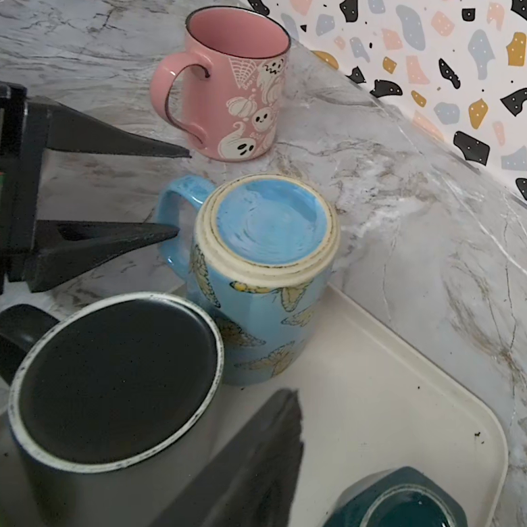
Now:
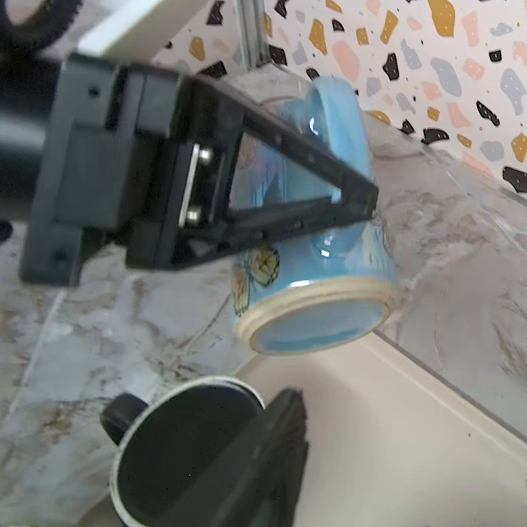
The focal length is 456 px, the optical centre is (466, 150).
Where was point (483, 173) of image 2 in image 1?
[433, 135]
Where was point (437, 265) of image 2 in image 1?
[387, 217]
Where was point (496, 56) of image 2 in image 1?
[469, 14]
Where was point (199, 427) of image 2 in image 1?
[132, 348]
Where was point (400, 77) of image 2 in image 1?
[358, 19]
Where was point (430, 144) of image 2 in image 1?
[379, 97]
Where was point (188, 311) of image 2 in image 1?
hidden
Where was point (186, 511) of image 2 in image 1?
on the gripper
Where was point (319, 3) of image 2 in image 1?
out of view
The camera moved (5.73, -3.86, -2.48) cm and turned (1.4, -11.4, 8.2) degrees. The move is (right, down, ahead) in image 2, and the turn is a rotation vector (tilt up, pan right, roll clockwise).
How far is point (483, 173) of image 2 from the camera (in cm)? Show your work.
Same point in image 1: (433, 135)
Lens distortion: small
Without the rotation = (433, 135) rotated by (-1.4, 11.4, -8.2) degrees = (523, 144)
Parallax in x = 523 - 483 = 40 px
Pixels from centre = 523 - 466 = 57 px
Depth = (focal length · move right - pixels from centre · move ahead) / parallax = (456 · 5.73 - 57 · (-2.48)) / 40 = (2612.88 - (-141.36)) / 40 = 2754.24 / 40 = 68.9 cm
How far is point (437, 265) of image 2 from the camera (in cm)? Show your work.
Same point in image 1: (387, 217)
Lens distortion: small, but non-square pixels can throw off triangulation
Depth by eye ≈ 51.6 cm
